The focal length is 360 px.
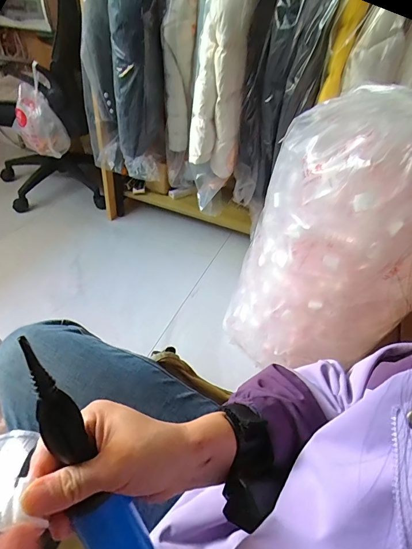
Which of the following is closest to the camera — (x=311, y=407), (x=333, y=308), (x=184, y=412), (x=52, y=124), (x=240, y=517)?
(x=240, y=517)

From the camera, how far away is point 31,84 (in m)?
1.293

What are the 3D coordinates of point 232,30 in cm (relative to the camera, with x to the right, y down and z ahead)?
(6.9, -64.0, 93.7)

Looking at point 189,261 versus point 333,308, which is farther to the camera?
point 189,261

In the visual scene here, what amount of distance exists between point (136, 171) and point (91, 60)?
0.368 metres

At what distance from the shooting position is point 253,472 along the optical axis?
0.305 metres

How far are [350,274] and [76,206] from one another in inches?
55.23

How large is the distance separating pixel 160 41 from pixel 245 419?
3.670ft

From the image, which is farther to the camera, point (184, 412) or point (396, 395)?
point (184, 412)

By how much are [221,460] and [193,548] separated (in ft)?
0.436

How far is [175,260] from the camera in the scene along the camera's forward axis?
1.798m

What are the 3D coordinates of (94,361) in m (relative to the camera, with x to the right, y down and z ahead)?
(-0.147, 0.115, 0.471)

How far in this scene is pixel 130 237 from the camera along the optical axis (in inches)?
69.05

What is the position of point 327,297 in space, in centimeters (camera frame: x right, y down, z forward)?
(27.0, 5.1, 79.5)

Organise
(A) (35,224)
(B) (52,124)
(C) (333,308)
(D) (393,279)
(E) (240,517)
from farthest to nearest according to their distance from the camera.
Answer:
1. (A) (35,224)
2. (B) (52,124)
3. (C) (333,308)
4. (D) (393,279)
5. (E) (240,517)

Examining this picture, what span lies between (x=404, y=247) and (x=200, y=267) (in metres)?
1.205

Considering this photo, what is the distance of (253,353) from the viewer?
111.5 centimetres

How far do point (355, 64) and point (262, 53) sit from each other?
0.875 feet

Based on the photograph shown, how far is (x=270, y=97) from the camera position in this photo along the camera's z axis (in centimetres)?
103.3

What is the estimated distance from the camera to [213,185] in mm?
1248

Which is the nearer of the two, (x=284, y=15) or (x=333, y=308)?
(x=333, y=308)

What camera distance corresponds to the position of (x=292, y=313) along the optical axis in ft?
2.892

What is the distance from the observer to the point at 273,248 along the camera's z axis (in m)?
0.850
